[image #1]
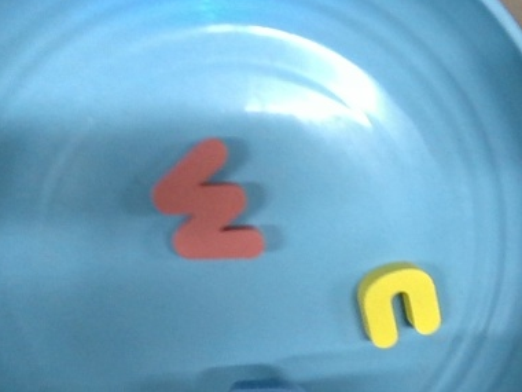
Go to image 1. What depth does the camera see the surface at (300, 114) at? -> 6.1 inches
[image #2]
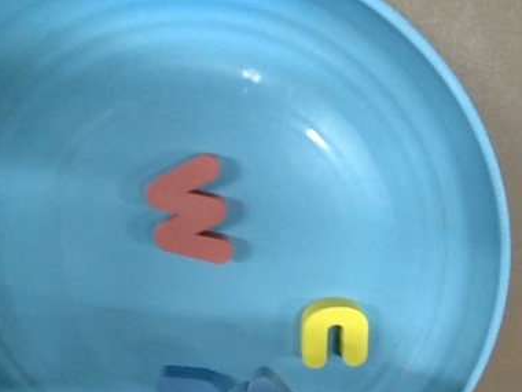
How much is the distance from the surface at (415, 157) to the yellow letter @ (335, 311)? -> 2.3 inches
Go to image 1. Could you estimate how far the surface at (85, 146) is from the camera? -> 6.0 inches
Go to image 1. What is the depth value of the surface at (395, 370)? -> 6.6 inches
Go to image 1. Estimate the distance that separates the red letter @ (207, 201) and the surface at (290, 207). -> 1.0 inches
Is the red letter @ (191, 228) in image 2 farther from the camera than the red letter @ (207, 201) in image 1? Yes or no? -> yes
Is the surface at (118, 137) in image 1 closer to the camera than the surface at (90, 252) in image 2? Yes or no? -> yes
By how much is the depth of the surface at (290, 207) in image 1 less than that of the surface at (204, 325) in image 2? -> 1.2 inches
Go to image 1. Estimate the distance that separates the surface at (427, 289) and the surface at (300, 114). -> 2.6 inches
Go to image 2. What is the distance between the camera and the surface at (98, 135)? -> 6.9 inches
